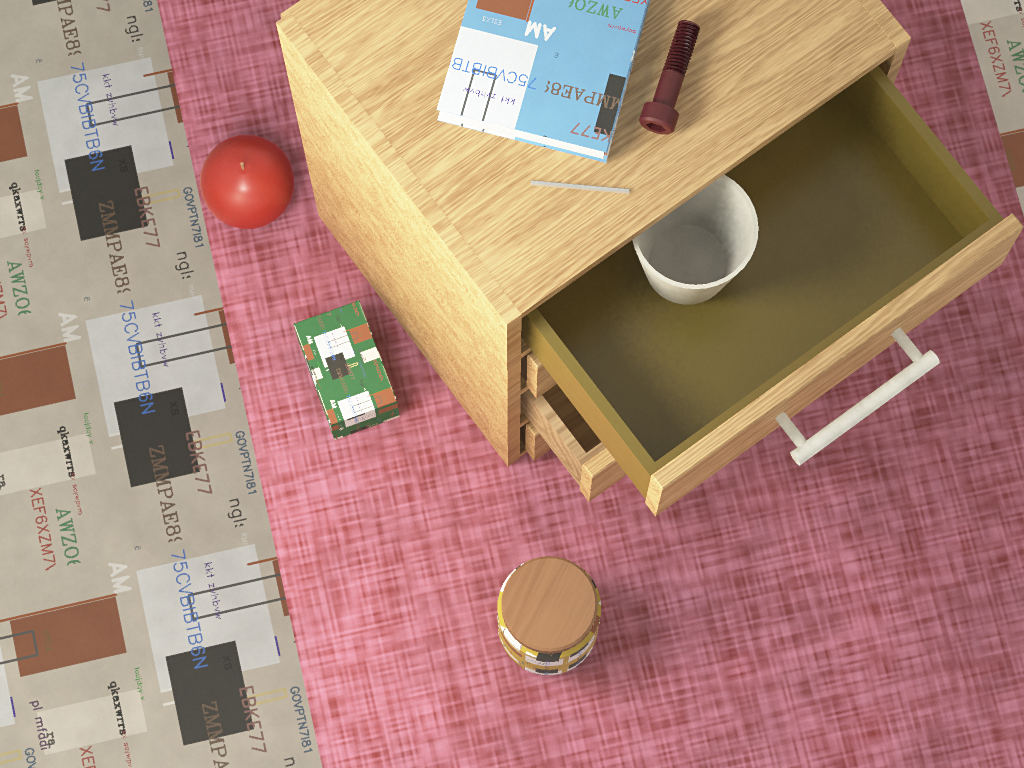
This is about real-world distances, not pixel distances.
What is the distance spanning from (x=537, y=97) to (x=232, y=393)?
4.023 feet

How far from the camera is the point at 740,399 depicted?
75.07 inches

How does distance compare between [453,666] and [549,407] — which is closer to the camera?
[549,407]

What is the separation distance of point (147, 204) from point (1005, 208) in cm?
112.2

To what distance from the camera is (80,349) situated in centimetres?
301.2

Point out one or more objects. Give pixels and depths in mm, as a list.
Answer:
- bolt [670,81]: 1837 mm
- cup [700,243]: 1931 mm

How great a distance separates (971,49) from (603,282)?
54.8cm

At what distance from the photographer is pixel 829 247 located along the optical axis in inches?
76.15

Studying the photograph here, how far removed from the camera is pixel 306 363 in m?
2.241

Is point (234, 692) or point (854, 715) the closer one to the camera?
point (854, 715)

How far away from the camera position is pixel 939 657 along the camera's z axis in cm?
218.8

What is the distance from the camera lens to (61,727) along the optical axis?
2.908 m

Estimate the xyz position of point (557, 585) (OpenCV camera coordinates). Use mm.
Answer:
(35, 153, 2093)

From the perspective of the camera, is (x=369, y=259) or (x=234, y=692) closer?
(x=369, y=259)

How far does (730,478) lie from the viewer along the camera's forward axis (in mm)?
2225

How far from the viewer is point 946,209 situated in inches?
75.96

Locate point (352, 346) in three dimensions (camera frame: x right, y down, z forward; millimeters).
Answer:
(-127, -30, 2196)

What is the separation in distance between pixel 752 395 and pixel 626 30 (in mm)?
259
